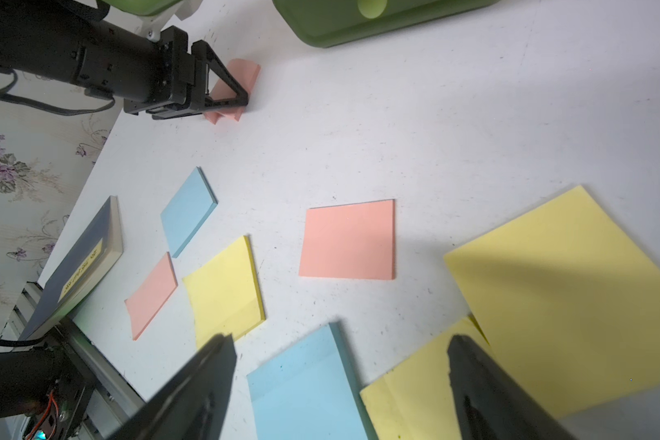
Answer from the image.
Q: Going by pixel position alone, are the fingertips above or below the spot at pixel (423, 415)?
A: above
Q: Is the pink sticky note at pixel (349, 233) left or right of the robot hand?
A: right
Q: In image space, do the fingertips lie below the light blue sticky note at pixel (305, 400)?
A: no
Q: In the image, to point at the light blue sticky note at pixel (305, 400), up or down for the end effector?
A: down
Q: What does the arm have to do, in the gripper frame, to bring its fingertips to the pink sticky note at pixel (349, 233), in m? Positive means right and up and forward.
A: 0.010, -0.029, 0.109
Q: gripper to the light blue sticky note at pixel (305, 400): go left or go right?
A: left
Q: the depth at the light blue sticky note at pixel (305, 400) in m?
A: 0.175
